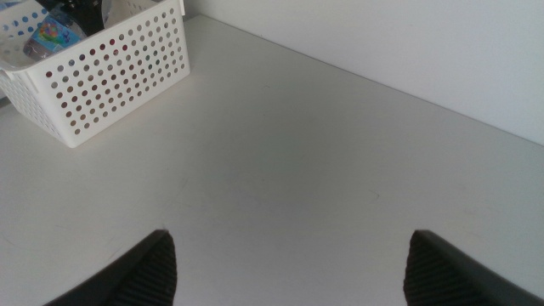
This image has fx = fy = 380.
### From this vantage point, how far off is point (303, 260)?
0.412 m.

### What is the depth value of point (345, 83)?
0.645 m.

### Is it point (405, 133) or point (144, 265) that's farther from the camera?
Point (405, 133).

### Depth comparison between point (150, 52) and point (325, 270): which is farther?
Point (150, 52).

### Work out how far point (434, 246) is from the camera's viewpoint.
0.101 m.

